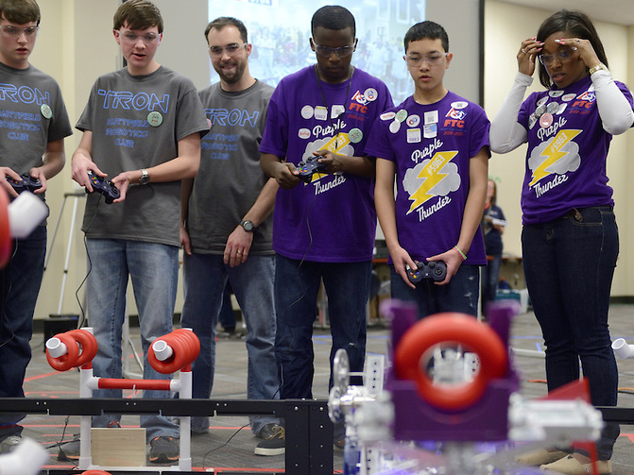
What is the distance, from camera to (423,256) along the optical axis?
2.16 m

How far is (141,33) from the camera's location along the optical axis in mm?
2461

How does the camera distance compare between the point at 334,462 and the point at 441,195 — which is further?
the point at 441,195

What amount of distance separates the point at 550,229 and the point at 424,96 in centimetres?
55

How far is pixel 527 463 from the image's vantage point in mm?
1748

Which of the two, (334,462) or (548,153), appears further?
(548,153)

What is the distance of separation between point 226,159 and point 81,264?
13.6ft

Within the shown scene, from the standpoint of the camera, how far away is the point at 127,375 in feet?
11.2

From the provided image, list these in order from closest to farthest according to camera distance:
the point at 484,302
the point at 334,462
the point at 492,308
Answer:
the point at 492,308
the point at 334,462
the point at 484,302

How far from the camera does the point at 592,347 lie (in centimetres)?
198

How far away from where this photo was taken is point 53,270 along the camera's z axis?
6.69m

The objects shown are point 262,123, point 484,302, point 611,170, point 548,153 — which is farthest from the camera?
point 611,170

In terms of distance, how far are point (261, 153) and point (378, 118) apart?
400mm

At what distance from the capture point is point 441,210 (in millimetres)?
2174

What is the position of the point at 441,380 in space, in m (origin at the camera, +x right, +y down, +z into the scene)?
(0.13, 0.15, 0.80)

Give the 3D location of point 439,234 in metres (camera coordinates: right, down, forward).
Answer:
(0.35, -0.01, 2.17)

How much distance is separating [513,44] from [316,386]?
7283 mm

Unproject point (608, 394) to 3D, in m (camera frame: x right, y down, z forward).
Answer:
(0.76, 0.41, 1.97)

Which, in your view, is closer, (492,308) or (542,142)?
(492,308)

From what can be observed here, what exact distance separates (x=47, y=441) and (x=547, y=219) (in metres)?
1.53

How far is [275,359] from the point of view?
103 inches

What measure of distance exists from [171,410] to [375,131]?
1.01m

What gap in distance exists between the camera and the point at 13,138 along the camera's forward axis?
2.38 m
